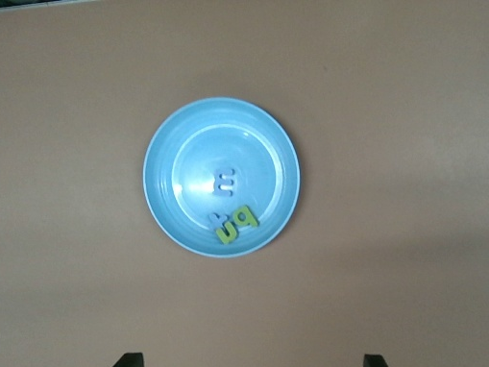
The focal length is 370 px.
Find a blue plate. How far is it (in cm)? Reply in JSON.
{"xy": [221, 165], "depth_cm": 48.9}
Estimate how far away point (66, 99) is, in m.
0.495
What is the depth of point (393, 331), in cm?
50.9
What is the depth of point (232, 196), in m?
0.492
